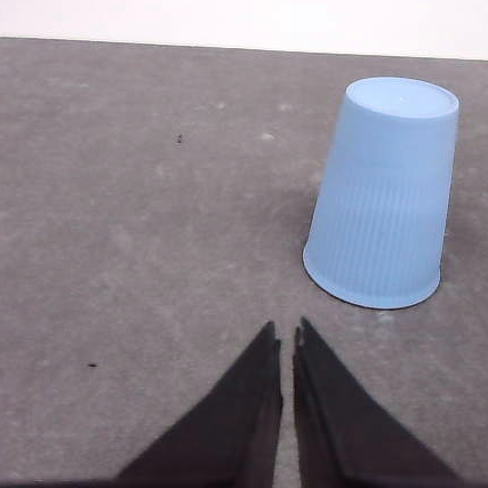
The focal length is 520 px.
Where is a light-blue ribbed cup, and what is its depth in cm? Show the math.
Position in the image: (372, 253)
Opposite edges: (366, 307), (393, 77)
Size in the image = sqrt((393 - 366)**2 + (307 - 77)**2) = 232 px
Actual size ~ 12.5 cm
Depth = focal length * actual size / size in the image = 520 * 12.5 / 232 = 28.0 cm
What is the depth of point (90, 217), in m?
0.35
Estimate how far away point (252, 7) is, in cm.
66.8
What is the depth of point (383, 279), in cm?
28.2
